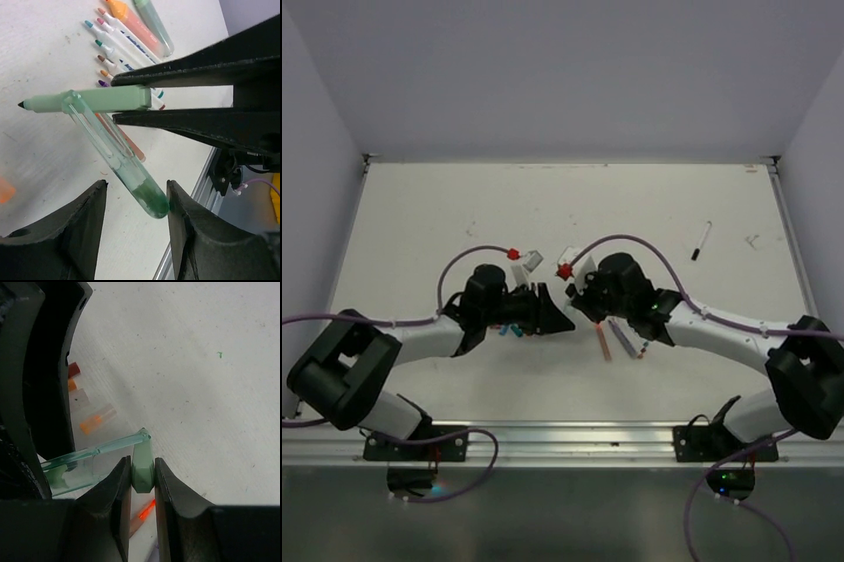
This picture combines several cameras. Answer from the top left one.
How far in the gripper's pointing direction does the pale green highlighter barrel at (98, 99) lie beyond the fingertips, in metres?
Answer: In the pointing direction, the distance still to close between the jaws and the pale green highlighter barrel at (98, 99) is 0.018 metres.
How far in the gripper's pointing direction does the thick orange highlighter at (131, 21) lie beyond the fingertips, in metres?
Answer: In the pointing direction, the distance still to close between the jaws and the thick orange highlighter at (131, 21) is 0.199 metres.
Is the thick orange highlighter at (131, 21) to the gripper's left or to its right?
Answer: To reach the thick orange highlighter at (131, 21), the hand has to go left.
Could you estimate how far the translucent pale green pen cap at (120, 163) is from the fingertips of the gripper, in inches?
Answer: The translucent pale green pen cap at (120, 163) sits 1.4 inches from the gripper's fingertips.
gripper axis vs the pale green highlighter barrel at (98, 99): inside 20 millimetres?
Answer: No
